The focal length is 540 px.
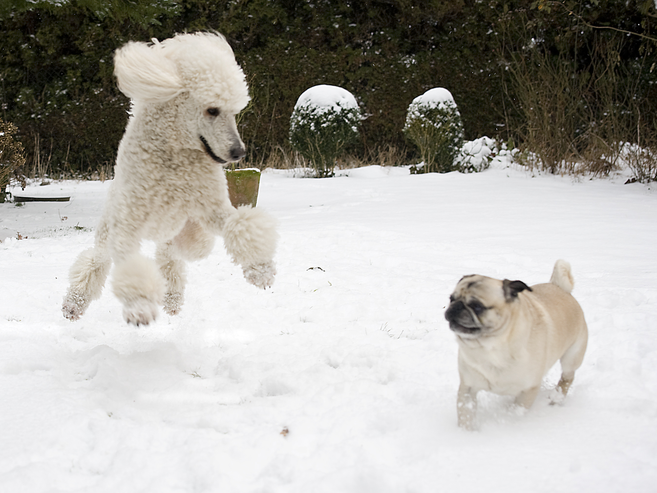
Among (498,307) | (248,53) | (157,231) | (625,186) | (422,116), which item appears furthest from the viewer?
(248,53)

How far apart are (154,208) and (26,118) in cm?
947

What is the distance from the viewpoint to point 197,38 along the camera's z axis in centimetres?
268

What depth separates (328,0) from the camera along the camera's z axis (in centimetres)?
1102

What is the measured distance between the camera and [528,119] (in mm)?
9027

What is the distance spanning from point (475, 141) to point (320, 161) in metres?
2.72

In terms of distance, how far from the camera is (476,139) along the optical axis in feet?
32.5

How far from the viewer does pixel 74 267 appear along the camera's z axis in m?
2.83

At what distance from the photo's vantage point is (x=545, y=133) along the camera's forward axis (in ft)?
27.3

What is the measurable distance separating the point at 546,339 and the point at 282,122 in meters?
9.60

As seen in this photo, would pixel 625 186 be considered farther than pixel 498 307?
Yes

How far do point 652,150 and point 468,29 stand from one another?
14.7 feet

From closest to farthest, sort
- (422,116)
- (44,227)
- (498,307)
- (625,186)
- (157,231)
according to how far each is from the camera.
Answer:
(498,307) < (157,231) < (44,227) < (625,186) < (422,116)

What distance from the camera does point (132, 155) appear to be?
2548 millimetres

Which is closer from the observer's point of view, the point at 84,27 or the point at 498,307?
the point at 498,307

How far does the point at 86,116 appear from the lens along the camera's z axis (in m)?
10.4

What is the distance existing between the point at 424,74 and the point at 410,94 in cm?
46

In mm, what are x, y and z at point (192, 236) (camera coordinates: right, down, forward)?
(-737, -56, 2906)

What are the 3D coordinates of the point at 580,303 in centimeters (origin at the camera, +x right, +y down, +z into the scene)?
(146, 33, 311)

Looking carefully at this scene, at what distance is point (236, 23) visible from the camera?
10.5 meters

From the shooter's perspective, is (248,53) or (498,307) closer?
(498,307)

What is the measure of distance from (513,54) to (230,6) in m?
5.43

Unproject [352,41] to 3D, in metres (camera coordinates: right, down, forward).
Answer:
(0.51, -4.27, 11.15)
